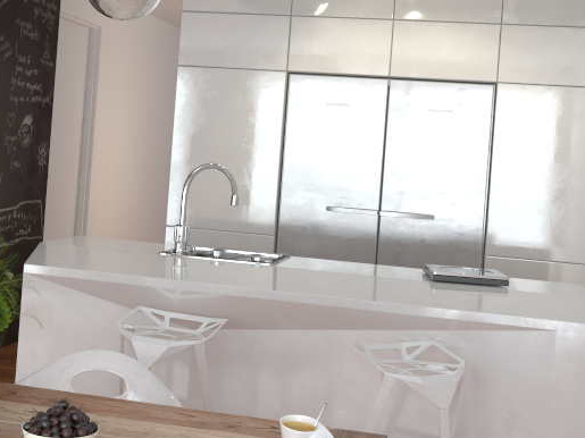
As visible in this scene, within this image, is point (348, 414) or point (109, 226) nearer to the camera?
point (348, 414)

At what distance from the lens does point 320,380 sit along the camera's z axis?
12.2 feet

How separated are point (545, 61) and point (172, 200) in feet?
7.10

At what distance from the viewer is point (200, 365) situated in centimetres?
348

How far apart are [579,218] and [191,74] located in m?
2.23

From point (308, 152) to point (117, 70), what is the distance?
2.97m

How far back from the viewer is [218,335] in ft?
12.5

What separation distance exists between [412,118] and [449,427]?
2.53m

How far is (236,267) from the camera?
4.08 m

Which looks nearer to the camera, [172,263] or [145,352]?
[145,352]

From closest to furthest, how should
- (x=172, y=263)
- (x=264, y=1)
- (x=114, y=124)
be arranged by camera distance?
(x=172, y=263), (x=264, y=1), (x=114, y=124)

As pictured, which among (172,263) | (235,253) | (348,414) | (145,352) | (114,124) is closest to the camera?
(145,352)

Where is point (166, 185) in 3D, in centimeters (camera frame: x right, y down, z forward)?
(-121, -32, 959)

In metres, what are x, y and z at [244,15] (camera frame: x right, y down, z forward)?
(-0.27, -1.14, 5.57)

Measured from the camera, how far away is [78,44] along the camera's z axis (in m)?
7.39

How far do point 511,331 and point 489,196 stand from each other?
1.97 metres

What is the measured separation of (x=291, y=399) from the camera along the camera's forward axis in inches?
148

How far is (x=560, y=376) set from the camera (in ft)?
11.5

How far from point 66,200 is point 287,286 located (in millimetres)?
4069

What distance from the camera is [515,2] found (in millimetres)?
5320

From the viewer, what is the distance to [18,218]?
6449mm

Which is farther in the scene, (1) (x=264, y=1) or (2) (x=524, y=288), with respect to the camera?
(1) (x=264, y=1)

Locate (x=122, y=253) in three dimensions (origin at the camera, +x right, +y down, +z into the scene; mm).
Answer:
(-714, 145, 4203)
